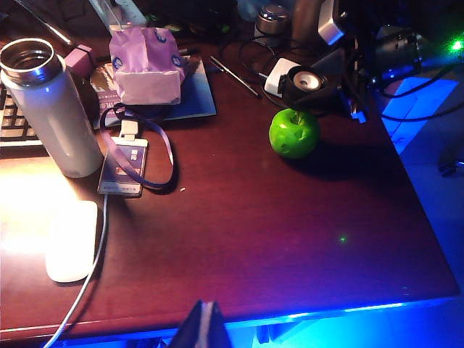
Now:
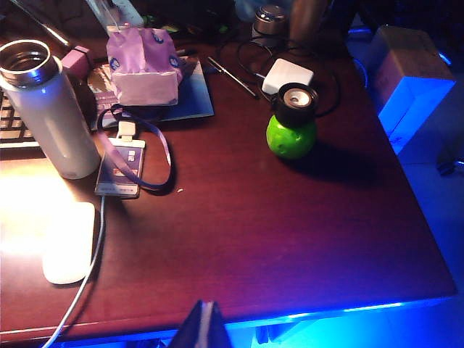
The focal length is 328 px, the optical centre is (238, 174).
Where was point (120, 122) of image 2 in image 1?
[123, 121]
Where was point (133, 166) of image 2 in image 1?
[136, 165]
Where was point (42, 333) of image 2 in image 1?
[44, 331]
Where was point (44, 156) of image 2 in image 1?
[47, 154]
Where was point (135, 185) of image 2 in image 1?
[138, 184]
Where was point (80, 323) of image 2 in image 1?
[83, 322]
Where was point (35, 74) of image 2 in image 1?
[38, 72]
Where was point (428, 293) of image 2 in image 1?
[430, 293]
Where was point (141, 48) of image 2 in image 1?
[144, 48]
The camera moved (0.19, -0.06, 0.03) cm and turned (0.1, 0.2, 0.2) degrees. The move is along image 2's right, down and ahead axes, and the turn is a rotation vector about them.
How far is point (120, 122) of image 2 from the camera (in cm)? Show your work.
In image 1: (123, 121)
Lens distortion: small
Corrected for the turn = (123, 121) rotated by (-0.1, -0.2, -0.2) degrees = (122, 122)
Parallax in x = 122 - 120 = 2 px, too small to triangulate
Estimated depth: about 55.1 cm
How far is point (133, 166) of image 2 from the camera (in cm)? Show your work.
In image 1: (136, 165)
Lens distortion: small
Corrected for the turn = (136, 165) rotated by (-0.1, -0.2, -0.2) degrees = (135, 166)
Parallax in x = 135 - 133 = 2 px, too small to triangulate
Estimated depth: about 51.8 cm
